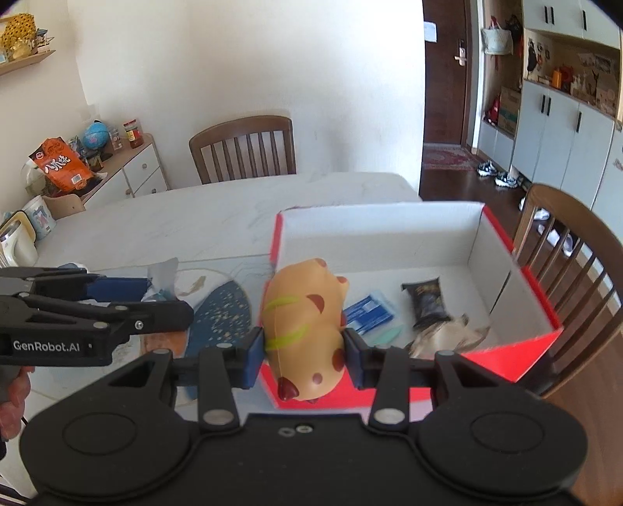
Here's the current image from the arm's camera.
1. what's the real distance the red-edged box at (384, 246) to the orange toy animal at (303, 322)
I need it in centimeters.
about 28.5 cm
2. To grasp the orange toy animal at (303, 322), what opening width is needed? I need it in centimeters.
about 3.6 cm
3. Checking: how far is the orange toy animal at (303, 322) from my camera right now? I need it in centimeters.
about 13.0 cm
